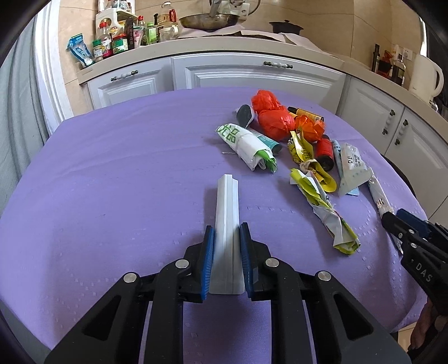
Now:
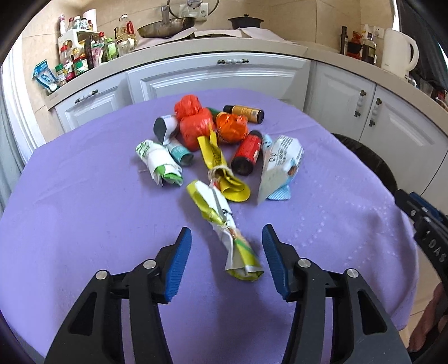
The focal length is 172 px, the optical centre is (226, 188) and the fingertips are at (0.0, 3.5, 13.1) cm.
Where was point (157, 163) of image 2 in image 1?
[256, 147]
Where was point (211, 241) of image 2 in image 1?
[313, 222]
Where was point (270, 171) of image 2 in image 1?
[352, 170]
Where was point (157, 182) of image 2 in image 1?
[252, 165]
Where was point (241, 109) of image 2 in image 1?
[305, 112]
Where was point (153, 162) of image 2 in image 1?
[251, 145]
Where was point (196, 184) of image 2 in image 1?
[299, 172]
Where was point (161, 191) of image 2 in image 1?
[253, 174]
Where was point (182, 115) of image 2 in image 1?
[262, 108]
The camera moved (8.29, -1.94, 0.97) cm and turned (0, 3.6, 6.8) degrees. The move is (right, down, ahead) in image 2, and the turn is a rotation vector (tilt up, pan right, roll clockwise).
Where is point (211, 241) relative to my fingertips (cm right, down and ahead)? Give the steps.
Match in image 1: (313, 222)
Lens distortion: too large to triangulate
Depth by eye ≈ 12.8 cm
Right of the camera ≈ -1.2 cm
Down from the camera ≈ 4.1 cm
Offset = (right, down, depth) - fingertips = (-1.2, 4.1, 12.8) - (0.0, 3.5, 13.1) = (-1.2, 0.6, -0.3) cm
Between the fingers? yes
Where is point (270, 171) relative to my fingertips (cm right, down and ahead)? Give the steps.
Match in image 1: (352, 170)
Lens distortion: too large to triangulate
Depth by eye ≈ 14.3 cm
Right of the camera = (x - centre x) · depth / focal length = (270 - 226) · 14.3 / 172 = 3.7 cm
Down from the camera = (y - centre y) · depth / focal length = (171 - 188) · 14.3 / 172 = -1.4 cm
Offset = (right, down, depth) - fingertips = (3.7, -1.4, 14.3) - (0.0, 3.5, 13.1) = (3.7, -4.9, 1.2) cm
Between the fingers? no
